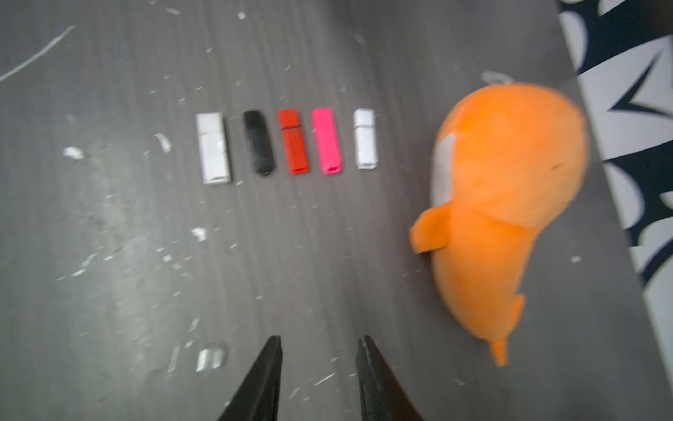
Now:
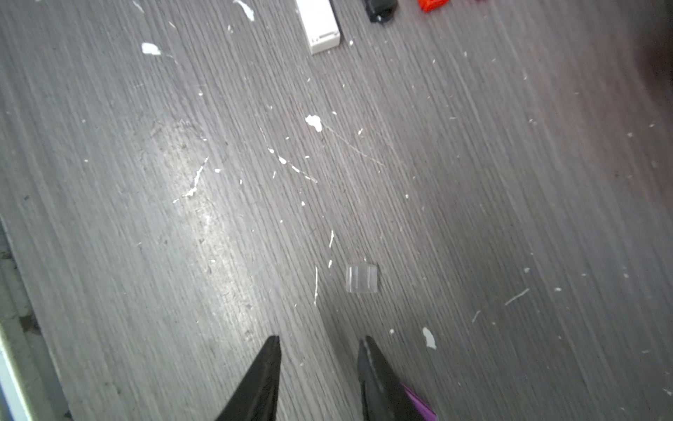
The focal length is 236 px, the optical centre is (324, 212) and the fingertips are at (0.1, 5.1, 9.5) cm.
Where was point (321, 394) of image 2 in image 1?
out of view
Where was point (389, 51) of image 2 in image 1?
[264, 194]
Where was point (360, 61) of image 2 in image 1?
[242, 197]
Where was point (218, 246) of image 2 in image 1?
[92, 321]
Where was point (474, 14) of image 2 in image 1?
[324, 183]
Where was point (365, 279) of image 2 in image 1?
[211, 361]
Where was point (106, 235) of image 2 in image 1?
out of view
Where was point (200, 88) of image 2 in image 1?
[110, 191]
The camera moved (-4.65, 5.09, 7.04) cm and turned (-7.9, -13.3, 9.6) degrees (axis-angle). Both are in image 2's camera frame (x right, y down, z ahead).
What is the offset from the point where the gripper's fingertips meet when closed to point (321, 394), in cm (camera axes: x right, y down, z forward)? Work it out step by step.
Match in image 1: out of view, so can't triangulate
Depth: about 13.5 cm
Right of the camera: about -0.2 cm
Down from the camera: about 9.7 cm
Offset = (right, down, depth) - fingertips = (-0.2, 9.7, 13.5) - (0.1, 5.1, 9.5) = (-0.3, 4.6, 4.0) cm
Between the fingers? no
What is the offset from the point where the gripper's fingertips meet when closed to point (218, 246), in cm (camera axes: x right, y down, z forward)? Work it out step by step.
Match in image 1: (92, 321)
Lens distortion: small, but non-square pixels can throw off triangulation
Depth: about 13.8 cm
Right of the camera: about -6.2 cm
Down from the camera: about 1.8 cm
Offset = (right, down, depth) - fingertips = (-6.2, 1.8, 13.8) - (0.1, 5.1, 9.5) = (-6.3, -3.3, 4.3) cm
Between the fingers? no
